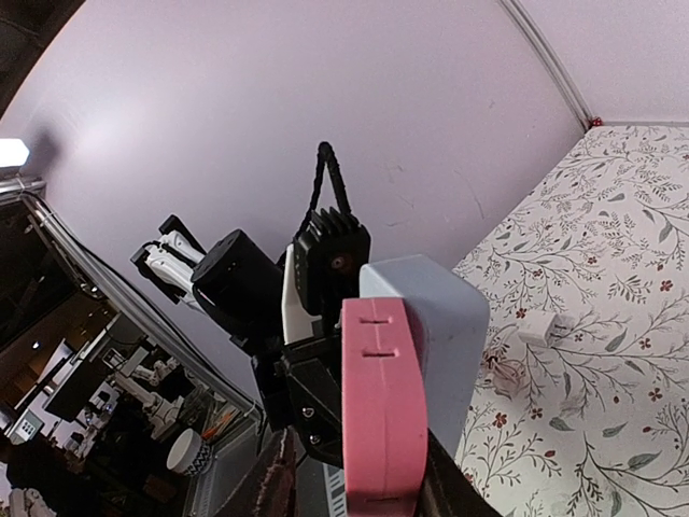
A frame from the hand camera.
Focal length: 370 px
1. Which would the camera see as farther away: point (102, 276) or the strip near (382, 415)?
Point (102, 276), I'd say.
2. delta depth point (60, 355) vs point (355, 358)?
The gap is 347.1 cm.
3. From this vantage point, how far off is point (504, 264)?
Maybe 57.9 cm.
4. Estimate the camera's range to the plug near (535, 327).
The camera is 39.8 cm from the plug near (535, 327).
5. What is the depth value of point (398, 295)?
Roughly 11.1 cm from the viewpoint.
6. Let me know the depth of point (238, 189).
Around 66.1 cm.
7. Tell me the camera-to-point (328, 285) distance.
Maybe 19.0 cm.
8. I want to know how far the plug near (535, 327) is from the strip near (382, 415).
I'd say 39.4 cm.
